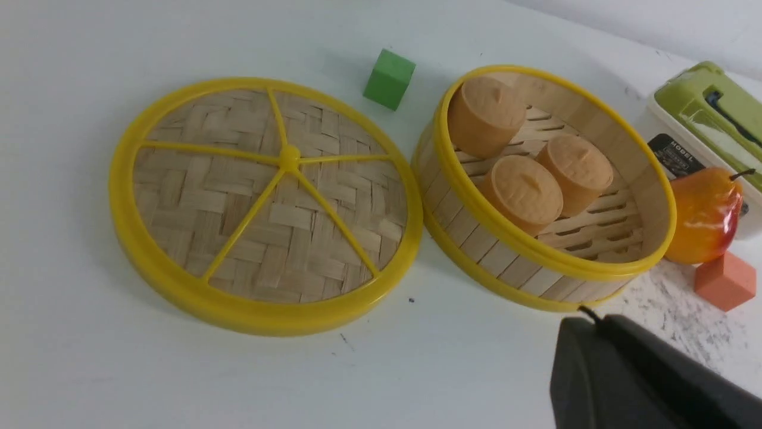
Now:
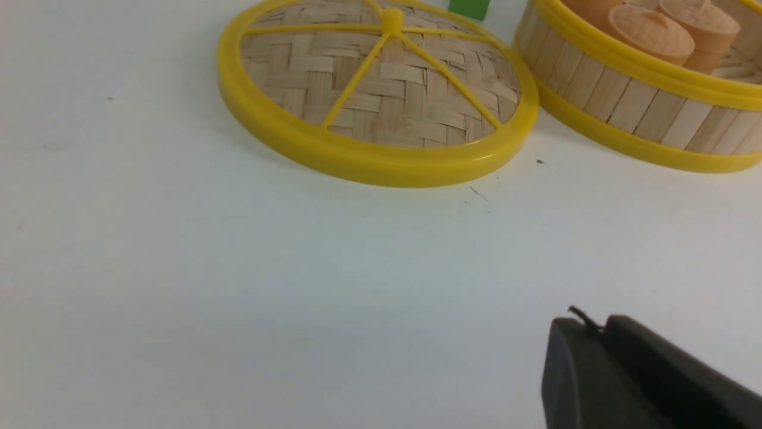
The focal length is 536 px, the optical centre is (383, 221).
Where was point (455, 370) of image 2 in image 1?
out of view
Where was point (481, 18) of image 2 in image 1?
[394, 107]
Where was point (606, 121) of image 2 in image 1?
[476, 263]
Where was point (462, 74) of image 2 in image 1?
[351, 213]
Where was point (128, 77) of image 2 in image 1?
[15, 189]
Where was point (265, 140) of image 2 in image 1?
[147, 281]
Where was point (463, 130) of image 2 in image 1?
[341, 280]
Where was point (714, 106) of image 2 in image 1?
[564, 275]
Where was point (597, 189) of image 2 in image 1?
[454, 335]
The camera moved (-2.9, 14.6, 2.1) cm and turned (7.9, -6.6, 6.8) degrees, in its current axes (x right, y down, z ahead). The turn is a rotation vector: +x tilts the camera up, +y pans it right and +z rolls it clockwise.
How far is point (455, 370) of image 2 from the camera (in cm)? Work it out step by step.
Match in image 1: out of view, so can't triangulate
Estimated depth ≈ 23.4 cm
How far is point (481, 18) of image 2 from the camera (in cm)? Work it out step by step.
Match in image 1: (394, 107)
Lens distortion: small
Corrected for the turn = (394, 107) rotated by (-7.9, 6.6, -6.8) degrees = (446, 178)
Shift in y = 178 − 18 = 160 px
Pixels from centre = 178 − 221 = -43 px
Depth = (focal length × move down − pixels from centre × move ahead) ÷ shift = (536 × 14.6 − (-43) × 2.1) ÷ 160 = (7825.6 − (-90.3)) ÷ 160 = 7915.9 ÷ 160 = 49.5 cm
